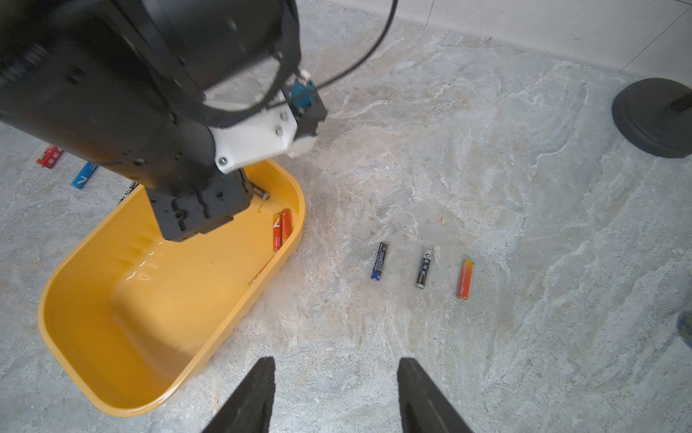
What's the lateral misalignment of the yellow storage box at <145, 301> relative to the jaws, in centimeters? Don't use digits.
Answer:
left by twenty-three centimetres
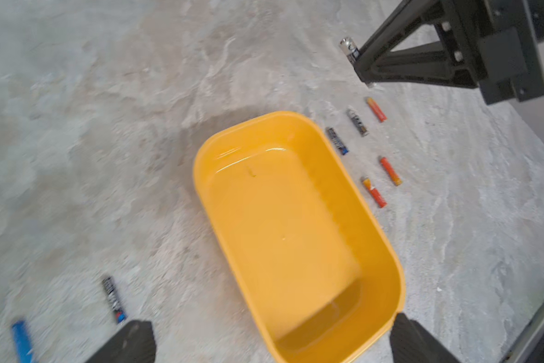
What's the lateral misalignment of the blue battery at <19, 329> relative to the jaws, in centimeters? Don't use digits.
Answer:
left by twenty-three centimetres
